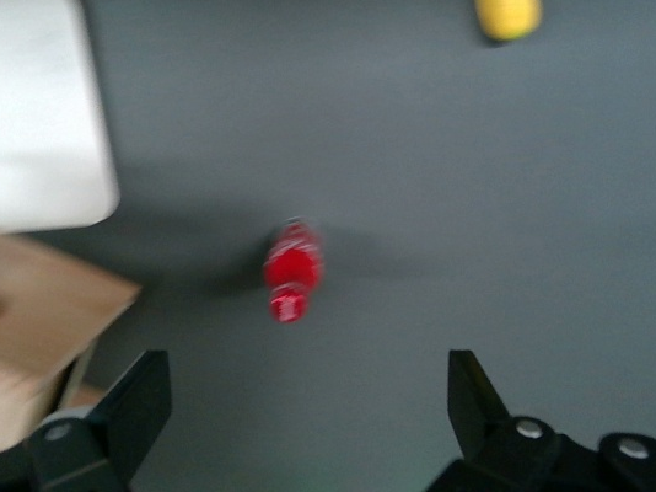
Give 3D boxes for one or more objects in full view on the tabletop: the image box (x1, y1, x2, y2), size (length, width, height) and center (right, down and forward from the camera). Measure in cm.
- red bottle: [264, 219, 323, 323], [5.4, 4.2, 18.5], [-3.5, 1.3, 49.3] cm

